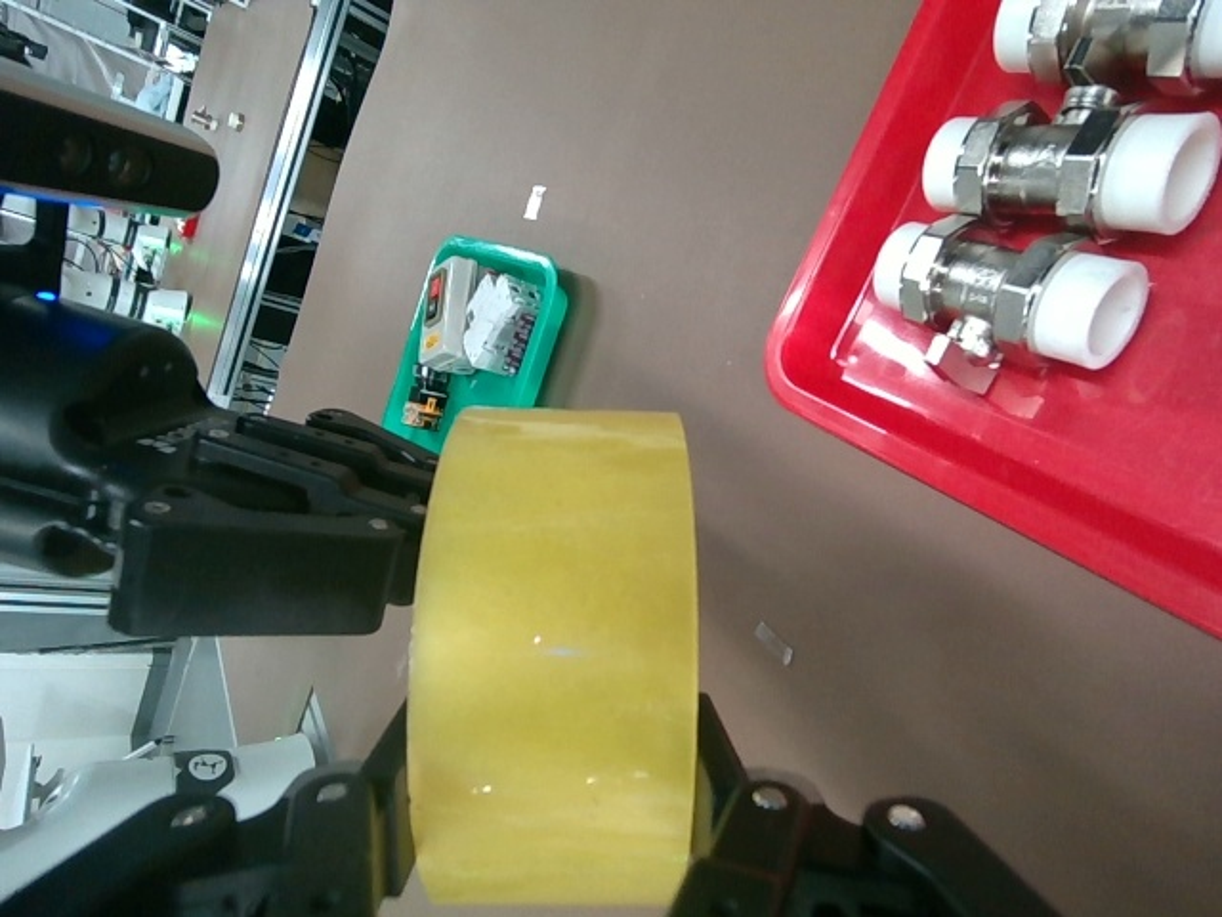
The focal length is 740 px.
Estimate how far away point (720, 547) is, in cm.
44.5
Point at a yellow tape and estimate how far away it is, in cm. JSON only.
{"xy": [554, 631], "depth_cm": 12.5}
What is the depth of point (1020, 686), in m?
0.305
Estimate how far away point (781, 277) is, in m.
0.447
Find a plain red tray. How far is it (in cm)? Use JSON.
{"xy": [1096, 463], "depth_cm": 29.7}
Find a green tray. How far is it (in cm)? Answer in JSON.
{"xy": [485, 390], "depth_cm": 69.8}
